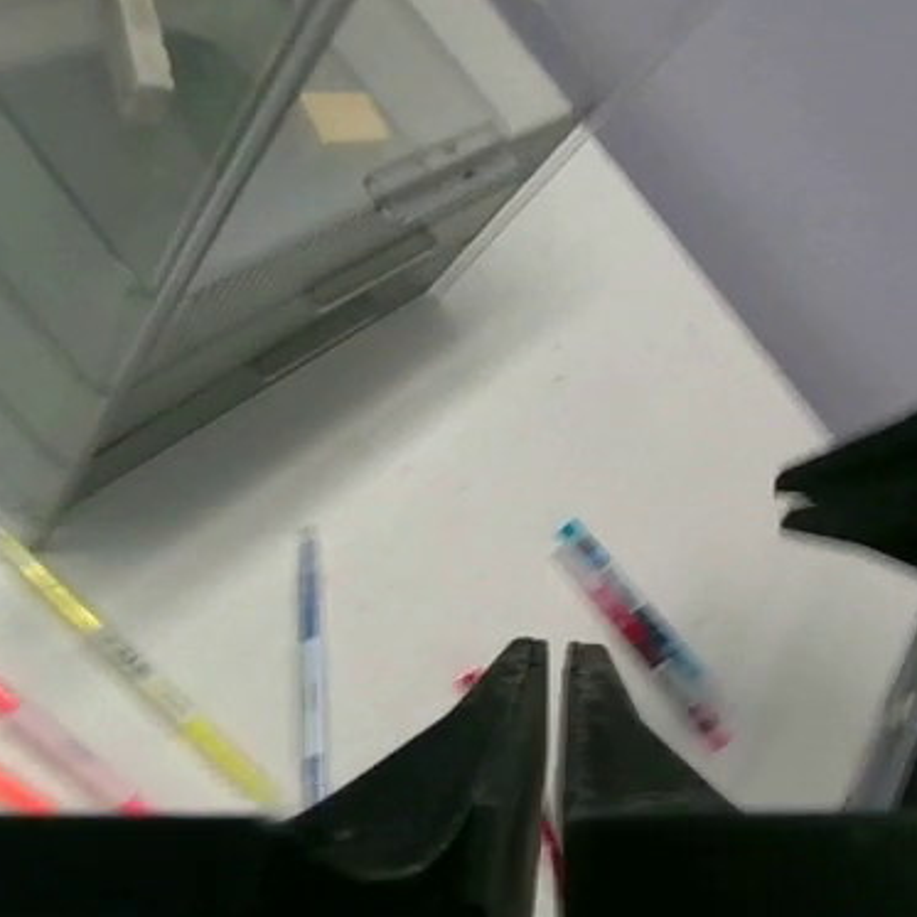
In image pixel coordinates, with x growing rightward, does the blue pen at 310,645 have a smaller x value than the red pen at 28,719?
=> No.
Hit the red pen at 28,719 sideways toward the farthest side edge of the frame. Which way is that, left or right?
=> Right.
